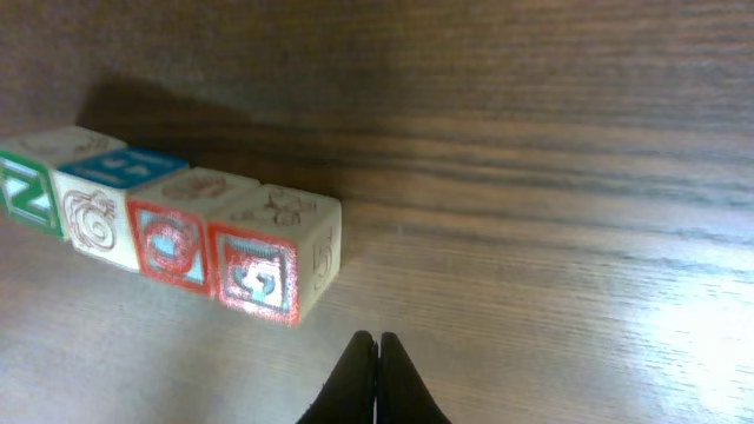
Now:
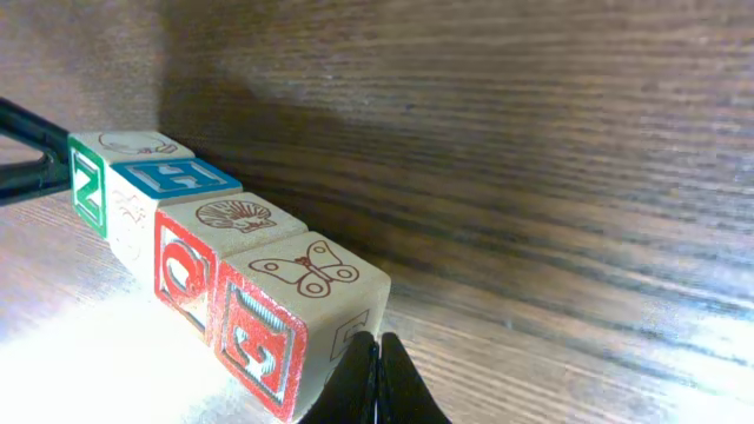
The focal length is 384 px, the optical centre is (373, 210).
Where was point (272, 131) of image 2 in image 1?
[172, 94]
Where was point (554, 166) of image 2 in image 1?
[409, 90]
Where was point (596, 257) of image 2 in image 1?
[452, 159]
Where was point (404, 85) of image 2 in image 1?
[278, 35]
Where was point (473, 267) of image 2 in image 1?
[364, 187]
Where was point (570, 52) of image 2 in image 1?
out of view
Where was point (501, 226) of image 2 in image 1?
[379, 148]
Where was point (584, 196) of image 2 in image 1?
[435, 111]
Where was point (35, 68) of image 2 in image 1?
out of view
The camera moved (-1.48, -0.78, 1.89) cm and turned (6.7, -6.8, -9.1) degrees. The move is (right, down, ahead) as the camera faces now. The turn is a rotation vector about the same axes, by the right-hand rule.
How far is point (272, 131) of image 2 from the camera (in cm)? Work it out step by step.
In image 1: (172, 94)
Lens distortion: small
Without the rotation = (172, 94) rotated by (-6.7, 6.8, 9.1) degrees = (247, 122)
Parallax in x = 247 - 272 = -25 px
Pixels from centre = 247 - 373 = -126 px
Depth = (focal length · move right - pixels from centre · move ahead) / parallax = (384 · (-1.48) - (-126) · 1.89) / (-25) = (-568.32 - (-238.14)) / (-25) = -330.18 / (-25) = 13.2 cm
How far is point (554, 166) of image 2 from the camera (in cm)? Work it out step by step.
In image 1: (409, 90)
Lens distortion: small
Without the rotation = (409, 90) rotated by (-6.7, 6.8, 9.1) degrees = (469, 146)
Parallax in x = 469 - 554 = -85 px
Pixels from centre = 469 - 373 = 96 px
Depth = (focal length · move right - pixels from centre · move ahead) / parallax = (384 · (-1.48) - 96 · 1.89) / (-85) = (-568.32 - 181.44) / (-85) = -749.76 / (-85) = 8.8 cm
